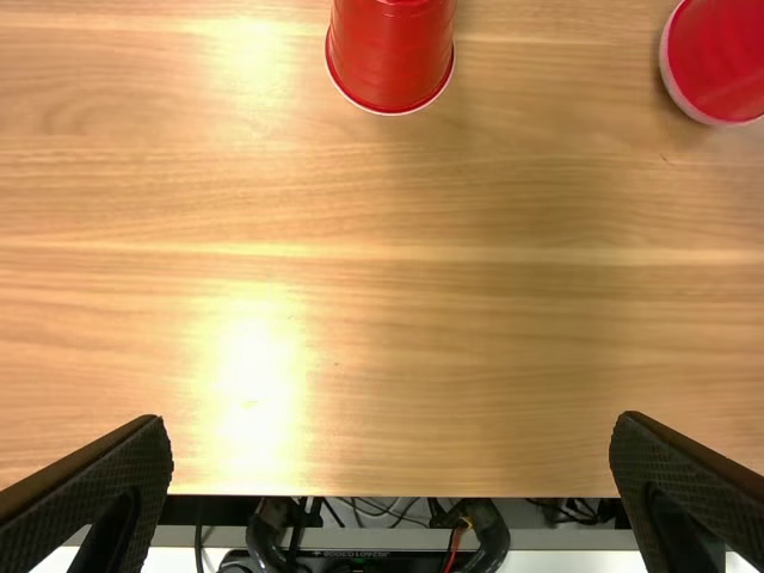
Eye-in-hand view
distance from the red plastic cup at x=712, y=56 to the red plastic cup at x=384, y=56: 20.8 cm.
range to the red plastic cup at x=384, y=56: 28.1 cm.
